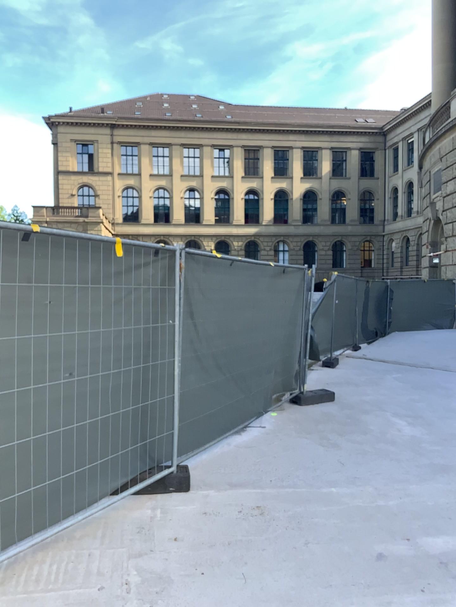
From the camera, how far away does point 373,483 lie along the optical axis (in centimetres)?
430

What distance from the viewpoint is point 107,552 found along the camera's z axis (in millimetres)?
3090

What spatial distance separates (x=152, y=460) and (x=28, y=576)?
1589mm

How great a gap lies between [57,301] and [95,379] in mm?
768

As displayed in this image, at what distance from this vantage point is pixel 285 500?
3943mm

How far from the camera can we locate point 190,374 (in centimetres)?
476

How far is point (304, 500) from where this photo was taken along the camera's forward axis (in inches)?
156

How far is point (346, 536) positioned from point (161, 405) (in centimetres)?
185

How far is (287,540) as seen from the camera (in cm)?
331

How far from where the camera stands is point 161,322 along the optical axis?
14.4ft

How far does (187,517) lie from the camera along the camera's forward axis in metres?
3.60

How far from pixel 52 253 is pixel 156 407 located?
1833mm

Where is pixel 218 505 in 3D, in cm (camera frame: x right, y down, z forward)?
(-6, 156, 382)

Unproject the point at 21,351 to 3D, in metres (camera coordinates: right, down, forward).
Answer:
(-1.27, 0.33, 3.15)

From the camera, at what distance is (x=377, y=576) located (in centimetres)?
293

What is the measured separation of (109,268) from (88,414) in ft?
3.63

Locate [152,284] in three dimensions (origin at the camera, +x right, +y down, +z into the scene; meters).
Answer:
(-0.61, -0.10, 4.13)
